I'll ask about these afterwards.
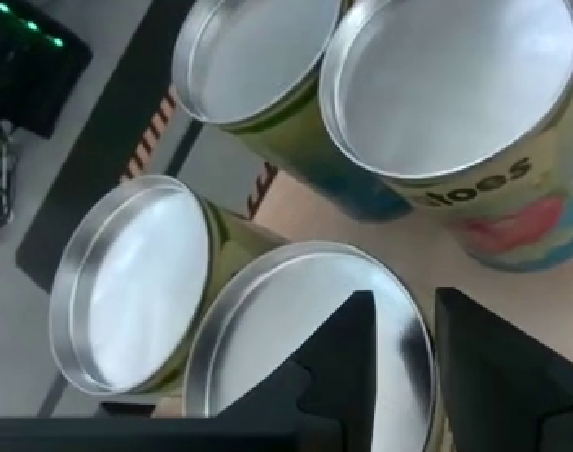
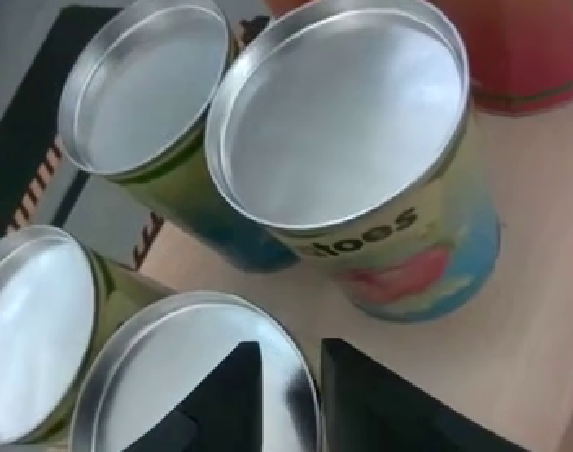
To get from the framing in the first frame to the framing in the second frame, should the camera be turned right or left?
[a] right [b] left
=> a
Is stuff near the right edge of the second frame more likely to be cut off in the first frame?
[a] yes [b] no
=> a
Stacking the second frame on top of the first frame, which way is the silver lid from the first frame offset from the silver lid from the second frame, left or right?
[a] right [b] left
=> a
